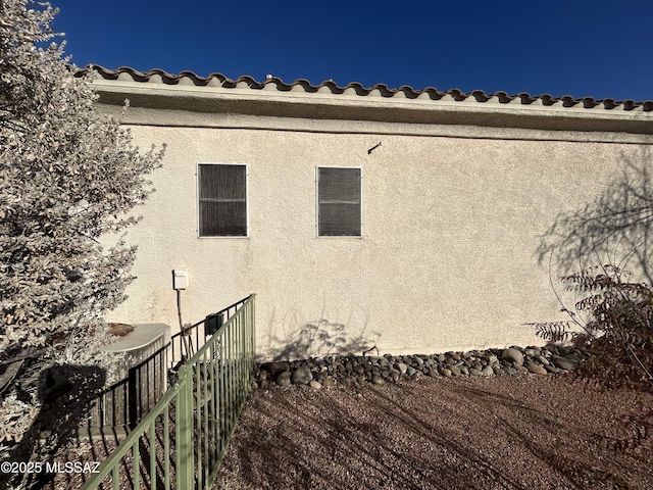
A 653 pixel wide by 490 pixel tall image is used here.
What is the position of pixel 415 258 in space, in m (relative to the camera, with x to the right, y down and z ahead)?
(1.36, 0.21, 4.72)

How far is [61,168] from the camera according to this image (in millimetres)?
2051

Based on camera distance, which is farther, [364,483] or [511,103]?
[511,103]

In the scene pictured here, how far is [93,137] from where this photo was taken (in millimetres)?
2307

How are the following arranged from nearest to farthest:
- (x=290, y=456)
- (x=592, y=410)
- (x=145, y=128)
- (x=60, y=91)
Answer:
(x=60, y=91) → (x=290, y=456) → (x=592, y=410) → (x=145, y=128)

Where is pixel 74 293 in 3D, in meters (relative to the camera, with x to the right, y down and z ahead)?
(-1.87, 0.36, 2.30)

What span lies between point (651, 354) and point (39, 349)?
4.34m

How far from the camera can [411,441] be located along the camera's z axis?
2877 mm

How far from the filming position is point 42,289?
191 cm

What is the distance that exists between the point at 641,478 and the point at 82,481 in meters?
4.36

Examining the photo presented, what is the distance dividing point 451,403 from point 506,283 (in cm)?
232

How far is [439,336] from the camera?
4812 mm

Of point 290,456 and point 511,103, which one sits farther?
point 511,103

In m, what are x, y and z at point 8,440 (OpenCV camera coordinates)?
(-1.97, 1.21, 1.92)

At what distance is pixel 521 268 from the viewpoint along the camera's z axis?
16.2ft

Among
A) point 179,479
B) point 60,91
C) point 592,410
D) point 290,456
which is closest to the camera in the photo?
point 179,479

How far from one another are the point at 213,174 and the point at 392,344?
3.62m

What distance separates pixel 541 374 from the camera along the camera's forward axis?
4.29 m

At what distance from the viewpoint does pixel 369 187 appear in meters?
4.61

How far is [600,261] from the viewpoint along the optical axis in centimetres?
501

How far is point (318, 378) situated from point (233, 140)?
3.44 metres

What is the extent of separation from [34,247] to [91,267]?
49cm
